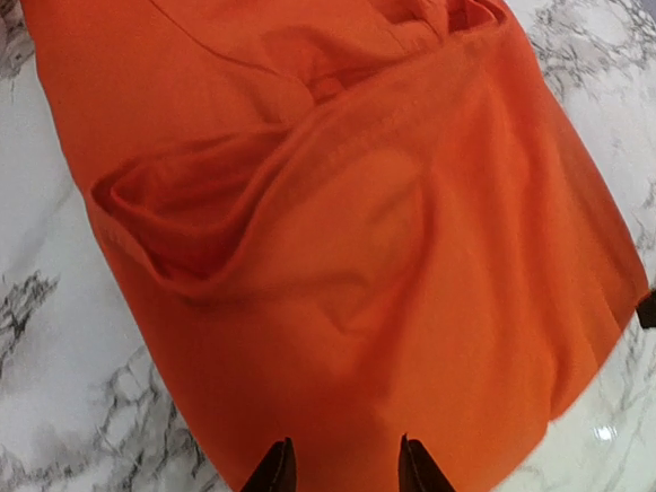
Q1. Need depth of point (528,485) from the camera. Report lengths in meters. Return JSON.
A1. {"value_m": 0.157}

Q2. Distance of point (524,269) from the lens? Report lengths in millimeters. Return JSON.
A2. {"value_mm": 145}

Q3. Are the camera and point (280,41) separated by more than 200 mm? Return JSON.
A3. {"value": false}

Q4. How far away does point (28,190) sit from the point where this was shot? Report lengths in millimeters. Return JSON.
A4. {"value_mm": 121}

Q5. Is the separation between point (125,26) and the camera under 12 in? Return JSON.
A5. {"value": true}

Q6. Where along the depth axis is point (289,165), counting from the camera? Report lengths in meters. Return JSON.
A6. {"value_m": 0.097}

